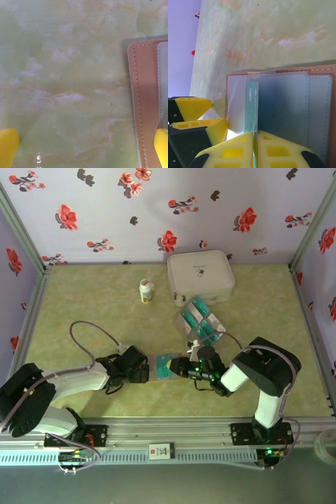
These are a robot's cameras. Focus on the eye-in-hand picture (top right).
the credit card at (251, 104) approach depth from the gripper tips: 27 mm
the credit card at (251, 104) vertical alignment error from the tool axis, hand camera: 9 mm up
